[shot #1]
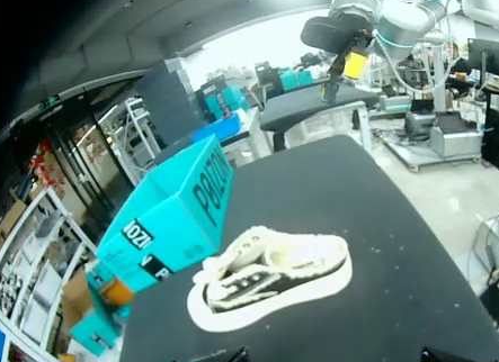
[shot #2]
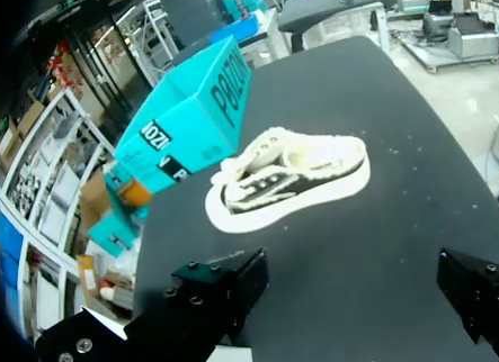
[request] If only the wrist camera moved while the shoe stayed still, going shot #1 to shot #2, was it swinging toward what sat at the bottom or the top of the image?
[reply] the bottom
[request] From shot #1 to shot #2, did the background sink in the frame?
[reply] no
